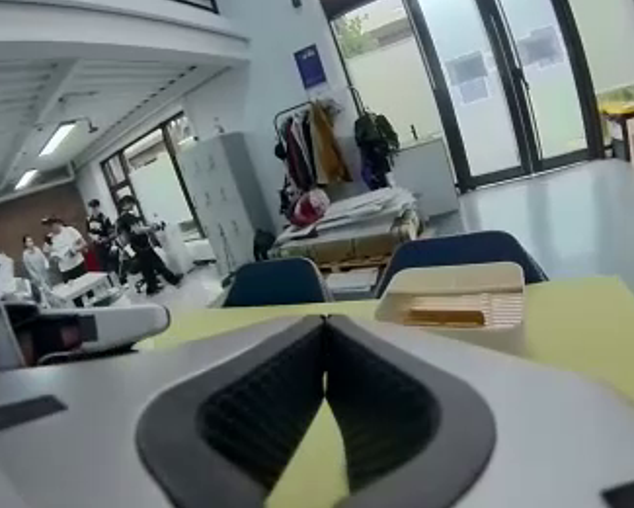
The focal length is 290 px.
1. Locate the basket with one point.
(x=451, y=294)
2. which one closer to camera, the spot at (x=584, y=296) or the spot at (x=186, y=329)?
The spot at (x=584, y=296)
